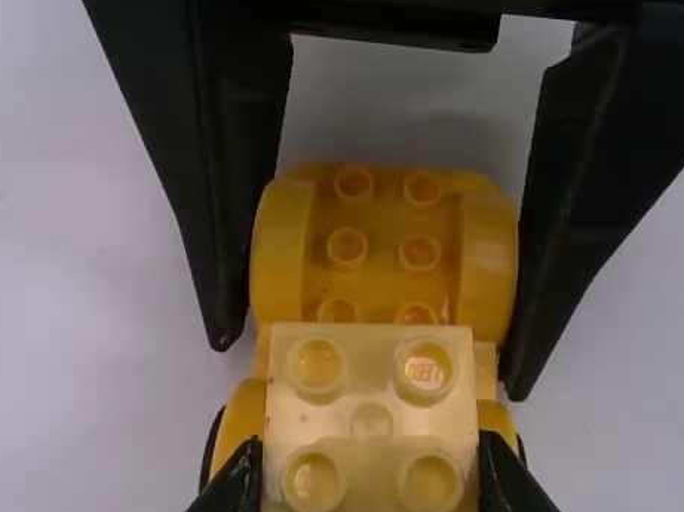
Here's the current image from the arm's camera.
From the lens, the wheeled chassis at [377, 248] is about 12 cm away.
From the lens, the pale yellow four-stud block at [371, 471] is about 8 cm away.
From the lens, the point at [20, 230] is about 16 cm away.
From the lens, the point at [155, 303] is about 15 cm away.
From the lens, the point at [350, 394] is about 9 cm away.
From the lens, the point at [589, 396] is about 14 cm away.
